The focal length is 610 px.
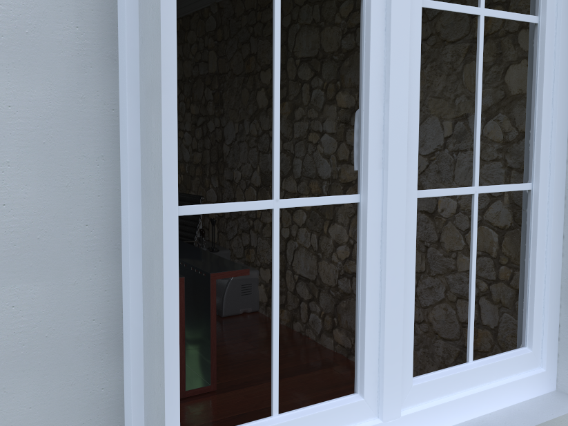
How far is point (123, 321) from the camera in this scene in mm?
1372

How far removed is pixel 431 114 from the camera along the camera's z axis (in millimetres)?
3503

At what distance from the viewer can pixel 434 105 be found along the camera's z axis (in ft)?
11.4

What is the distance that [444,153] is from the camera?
344 cm

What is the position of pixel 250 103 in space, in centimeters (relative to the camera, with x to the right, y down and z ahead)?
(-29, -95, 527)

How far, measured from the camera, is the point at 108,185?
1405 mm

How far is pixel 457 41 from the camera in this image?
332cm

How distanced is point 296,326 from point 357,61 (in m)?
2.11

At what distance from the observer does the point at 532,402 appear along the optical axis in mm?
2107

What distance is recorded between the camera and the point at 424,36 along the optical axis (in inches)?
138

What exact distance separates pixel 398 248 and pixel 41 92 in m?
1.02

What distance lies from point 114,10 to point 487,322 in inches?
104

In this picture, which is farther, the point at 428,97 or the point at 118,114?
the point at 428,97

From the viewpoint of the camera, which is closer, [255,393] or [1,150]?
[1,150]

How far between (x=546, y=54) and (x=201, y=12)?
4.56m

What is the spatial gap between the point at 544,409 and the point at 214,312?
2.07 metres

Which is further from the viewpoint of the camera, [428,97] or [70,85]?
[428,97]

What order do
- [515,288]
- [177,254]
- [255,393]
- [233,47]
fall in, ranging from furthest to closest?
[233,47] > [255,393] > [515,288] > [177,254]

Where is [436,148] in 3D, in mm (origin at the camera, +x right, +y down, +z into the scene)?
(870, -368, 3508)

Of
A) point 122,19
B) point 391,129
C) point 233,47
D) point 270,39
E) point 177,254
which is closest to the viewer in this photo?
point 122,19

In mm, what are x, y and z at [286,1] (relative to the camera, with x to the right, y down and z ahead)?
(17, -1650, 4683)

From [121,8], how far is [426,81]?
2556mm

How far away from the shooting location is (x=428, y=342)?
3667 mm
